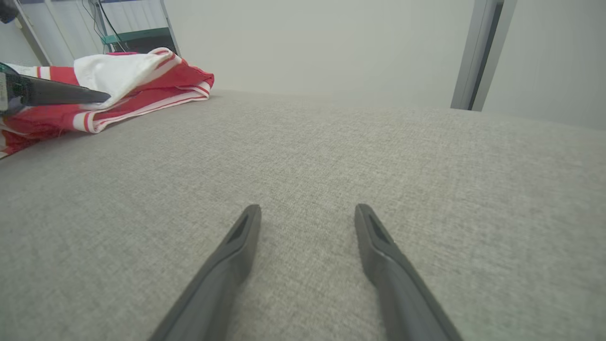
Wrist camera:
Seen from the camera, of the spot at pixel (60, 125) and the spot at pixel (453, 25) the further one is the spot at pixel (453, 25).
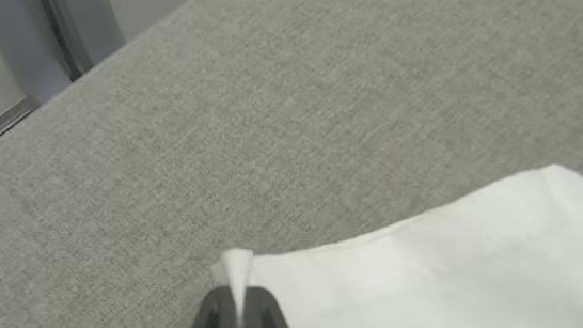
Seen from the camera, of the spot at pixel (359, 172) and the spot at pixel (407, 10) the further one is the spot at pixel (407, 10).
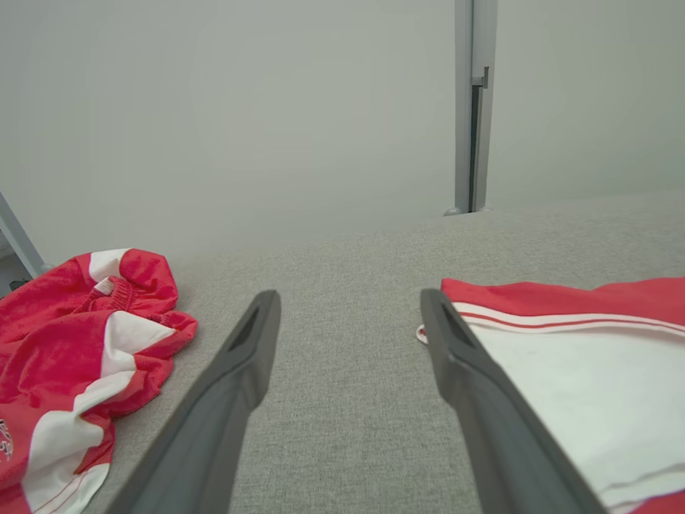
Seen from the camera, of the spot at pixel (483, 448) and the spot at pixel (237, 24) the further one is the spot at pixel (237, 24).
